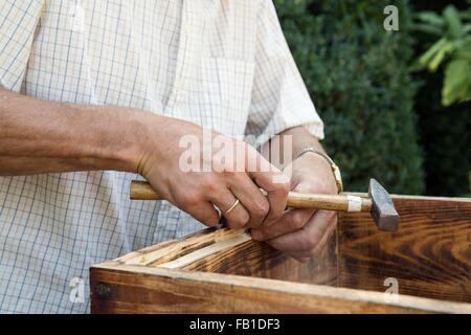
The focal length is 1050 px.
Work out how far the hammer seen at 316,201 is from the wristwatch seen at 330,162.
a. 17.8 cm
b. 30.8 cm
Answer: a. 17.8 cm
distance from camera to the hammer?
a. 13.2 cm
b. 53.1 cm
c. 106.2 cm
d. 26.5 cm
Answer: c. 106.2 cm
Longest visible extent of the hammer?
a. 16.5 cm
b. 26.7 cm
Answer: b. 26.7 cm
